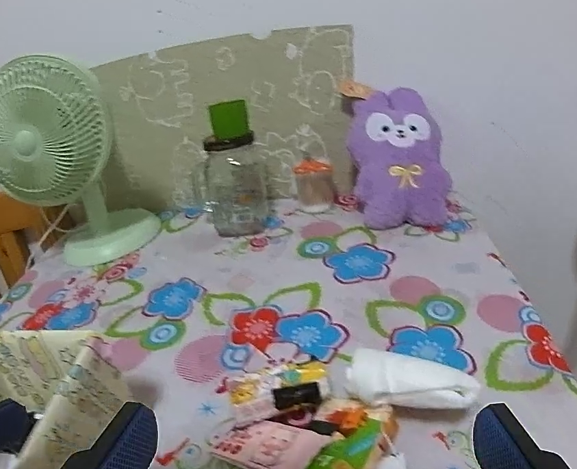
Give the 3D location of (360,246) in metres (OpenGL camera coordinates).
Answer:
(0.090, -0.014, -0.528)

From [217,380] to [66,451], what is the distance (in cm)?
16.3

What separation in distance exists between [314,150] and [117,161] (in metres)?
0.35

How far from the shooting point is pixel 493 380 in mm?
296

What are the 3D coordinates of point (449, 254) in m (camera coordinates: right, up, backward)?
(0.194, -0.021, -0.485)

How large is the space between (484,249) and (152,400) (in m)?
0.41

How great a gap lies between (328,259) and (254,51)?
0.36 m

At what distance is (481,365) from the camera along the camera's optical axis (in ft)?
1.03

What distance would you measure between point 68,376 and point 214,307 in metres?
0.23

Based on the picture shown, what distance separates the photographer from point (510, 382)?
291 mm

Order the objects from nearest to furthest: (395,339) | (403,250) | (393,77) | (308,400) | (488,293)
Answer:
(308,400) → (395,339) → (488,293) → (403,250) → (393,77)

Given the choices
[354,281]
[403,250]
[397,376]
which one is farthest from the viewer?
[403,250]

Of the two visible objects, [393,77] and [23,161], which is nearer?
[23,161]

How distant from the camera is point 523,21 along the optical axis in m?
0.55

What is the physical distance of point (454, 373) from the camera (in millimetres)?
239

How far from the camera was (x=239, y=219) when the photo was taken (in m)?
0.58

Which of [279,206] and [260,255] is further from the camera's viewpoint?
[279,206]

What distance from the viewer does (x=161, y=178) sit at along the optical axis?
72.3cm

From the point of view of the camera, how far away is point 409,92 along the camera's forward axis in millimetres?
606

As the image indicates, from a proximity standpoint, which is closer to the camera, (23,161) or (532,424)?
(532,424)

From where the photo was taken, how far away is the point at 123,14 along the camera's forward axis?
23.53 inches

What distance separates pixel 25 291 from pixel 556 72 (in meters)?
0.92

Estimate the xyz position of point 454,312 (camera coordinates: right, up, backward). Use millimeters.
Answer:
(162, -74, -385)
